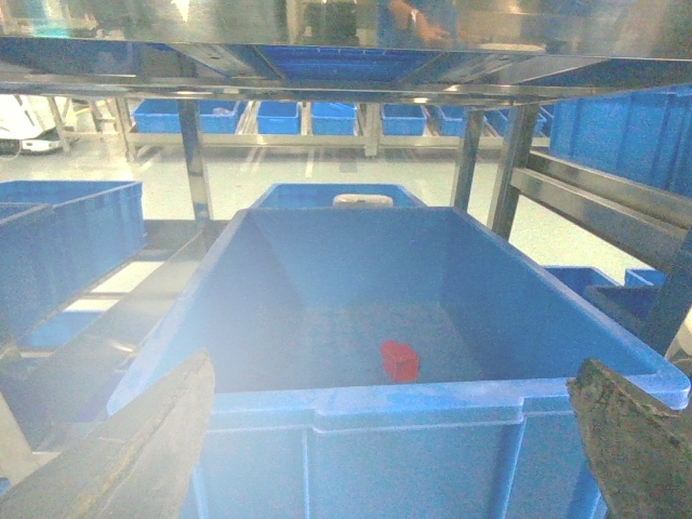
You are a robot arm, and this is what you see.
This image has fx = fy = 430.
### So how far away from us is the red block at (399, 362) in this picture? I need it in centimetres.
Roughly 53.4 centimeters.

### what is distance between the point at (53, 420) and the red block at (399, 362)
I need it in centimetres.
The distance is about 39.6 centimeters.

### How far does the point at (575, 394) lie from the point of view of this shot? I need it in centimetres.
Estimated at 9.9 centimeters.

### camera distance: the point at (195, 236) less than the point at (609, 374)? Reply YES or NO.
NO.

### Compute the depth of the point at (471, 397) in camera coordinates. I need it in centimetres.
It's about 24.8 centimeters away.

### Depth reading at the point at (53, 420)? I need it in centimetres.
Roughly 47.9 centimeters.

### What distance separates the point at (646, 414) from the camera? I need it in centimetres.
7.8 centimeters or so.

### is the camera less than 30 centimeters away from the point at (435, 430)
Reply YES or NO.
YES.

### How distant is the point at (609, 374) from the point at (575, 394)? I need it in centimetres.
~1.2 centimeters

